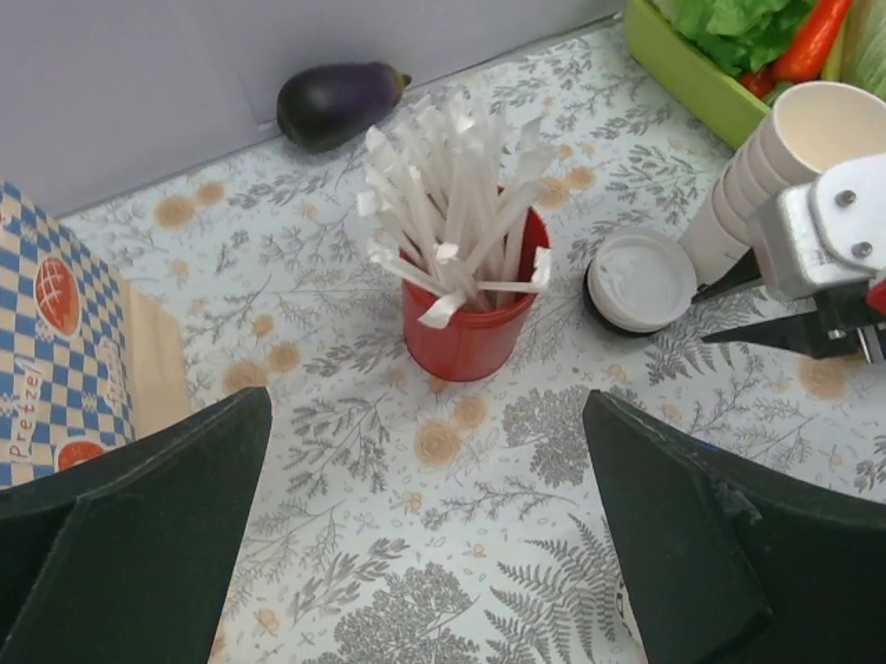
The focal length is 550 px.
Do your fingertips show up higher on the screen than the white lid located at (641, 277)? No.
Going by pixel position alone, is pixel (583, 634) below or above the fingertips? In the image, pixel (583, 634) is below the fingertips.
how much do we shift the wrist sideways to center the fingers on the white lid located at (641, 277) Roughly 19.1 centimetres right for the white lid located at (641, 277).
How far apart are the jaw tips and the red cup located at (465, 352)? Looks like 27.2 centimetres.
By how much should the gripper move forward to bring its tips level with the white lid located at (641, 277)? 27.8 centimetres more.
